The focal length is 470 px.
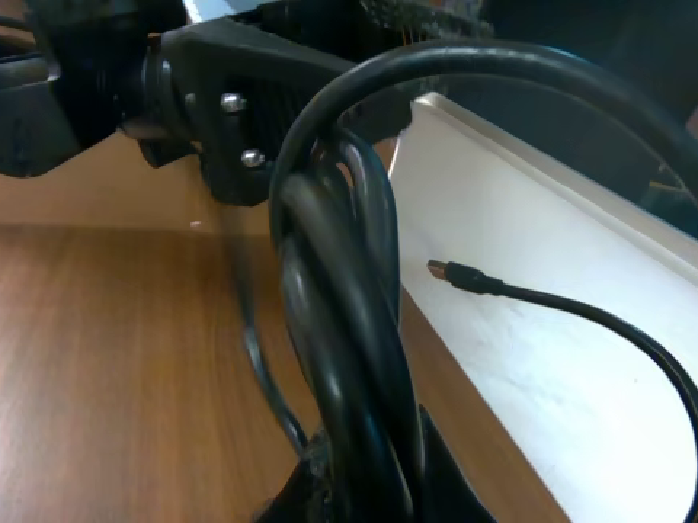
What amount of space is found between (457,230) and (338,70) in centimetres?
75.3

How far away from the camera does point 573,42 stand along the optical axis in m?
1.08

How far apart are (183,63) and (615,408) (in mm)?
603

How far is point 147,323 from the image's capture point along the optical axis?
77.4 cm

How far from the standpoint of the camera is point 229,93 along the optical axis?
0.560 ft

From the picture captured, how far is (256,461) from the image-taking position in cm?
60.0

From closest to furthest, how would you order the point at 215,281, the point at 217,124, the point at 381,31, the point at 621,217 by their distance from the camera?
the point at 217,124 → the point at 381,31 → the point at 621,217 → the point at 215,281

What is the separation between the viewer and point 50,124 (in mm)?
251

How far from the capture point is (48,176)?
915 millimetres

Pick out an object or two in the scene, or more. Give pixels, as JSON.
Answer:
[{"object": "free plug", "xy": [455, 273]}]

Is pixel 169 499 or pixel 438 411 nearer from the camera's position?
pixel 169 499

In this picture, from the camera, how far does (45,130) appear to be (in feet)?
0.83

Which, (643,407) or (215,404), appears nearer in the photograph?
(643,407)

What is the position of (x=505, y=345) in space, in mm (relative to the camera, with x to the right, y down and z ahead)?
(255, 136, 749)

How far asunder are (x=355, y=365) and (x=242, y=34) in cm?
14.1

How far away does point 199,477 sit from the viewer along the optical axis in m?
0.57

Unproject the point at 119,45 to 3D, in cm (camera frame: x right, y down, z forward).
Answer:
(-11.4, -10.8, 24.4)

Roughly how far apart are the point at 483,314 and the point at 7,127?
0.70m
